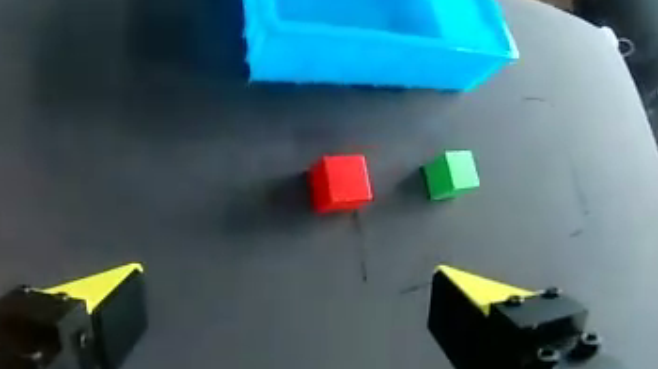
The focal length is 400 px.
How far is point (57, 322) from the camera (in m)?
0.06
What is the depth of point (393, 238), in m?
0.27
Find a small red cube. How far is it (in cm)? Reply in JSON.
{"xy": [341, 185], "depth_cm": 24.5}
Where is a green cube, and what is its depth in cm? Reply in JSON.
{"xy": [450, 174], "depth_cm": 27.3}
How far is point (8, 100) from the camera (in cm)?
22.8
